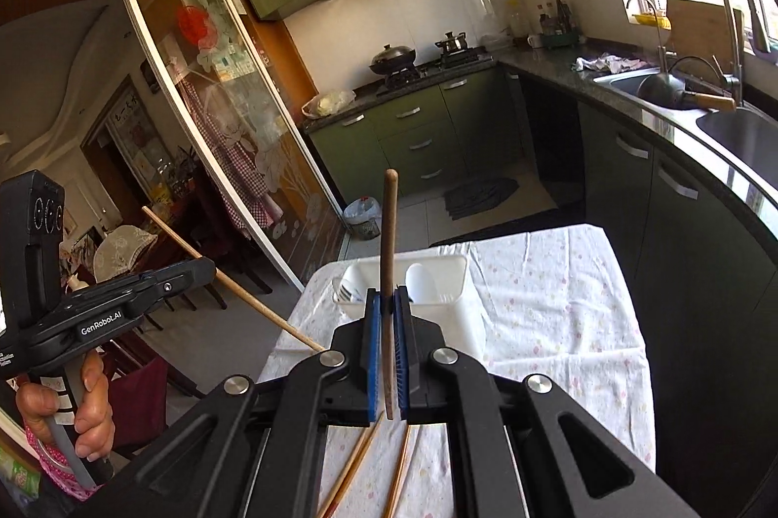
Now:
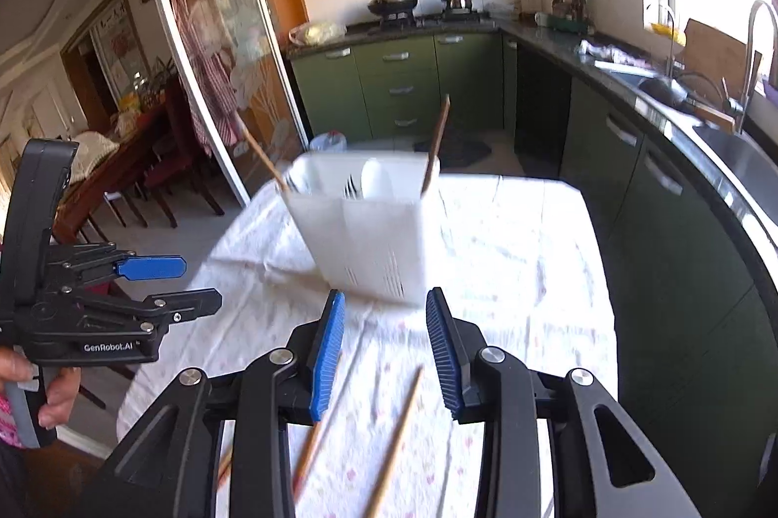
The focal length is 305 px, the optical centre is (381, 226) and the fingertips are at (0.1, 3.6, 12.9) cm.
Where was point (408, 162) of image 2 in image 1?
[446, 259]
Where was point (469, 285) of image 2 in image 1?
[512, 345]
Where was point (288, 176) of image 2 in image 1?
[341, 286]
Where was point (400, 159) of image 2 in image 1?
[438, 256]
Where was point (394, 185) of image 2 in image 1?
[436, 284]
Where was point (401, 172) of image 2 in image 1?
[441, 271]
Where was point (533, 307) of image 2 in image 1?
[571, 352]
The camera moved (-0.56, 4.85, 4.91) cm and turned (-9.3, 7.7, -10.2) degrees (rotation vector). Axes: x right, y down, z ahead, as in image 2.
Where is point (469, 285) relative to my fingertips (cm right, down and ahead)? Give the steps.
Match in image 1: (512, 345)
Lens distortion: too large to triangulate
Estimated depth ≈ 33.8 cm
Right of the camera ≈ 10.2 cm
Down from the camera ≈ 6.8 cm
From the fingertips = (right, down, depth) − fingertips = (10.2, 6.8, 33.8) − (0.1, 3.6, 12.9) = (10.1, 3.2, 20.9) cm
Is that point where the fingertips would close? no
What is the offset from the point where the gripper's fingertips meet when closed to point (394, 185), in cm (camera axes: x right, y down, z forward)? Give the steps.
Match in image 1: (436, 284)
Lens distortion: small
With the camera's turn undone = (436, 284) rotated by (9.3, -7.7, 10.2) degrees = (388, 238)
Shift in y = 238 − 185 = 53 px
Pixels from centre = 238 − 226 = 12 px
Depth = (focal length × move down − pixels from centre × move ahead) ÷ shift = (305 × 4.85 − 12 × 4.91) ÷ 53 = (1479.25 − 58.92) ÷ 53 = 1420.33 ÷ 53 = 26.8 cm
Right of the camera = (x − centre x) × depth ÷ focal length = (394 − 381) × 26.8 ÷ 305 = 1.1 cm
Down from the camera = (y − centre y) × depth ÷ focal length = (185 − 226) × 26.8 ÷ 305 = -3.6 cm
From the fingertips = (right, down, depth) − fingertips = (1.1, -3.6, 26.8) − (0.1, 3.6, 12.9) = (1.0, -7.2, 13.9) cm
Is that point where the fingertips would close? no
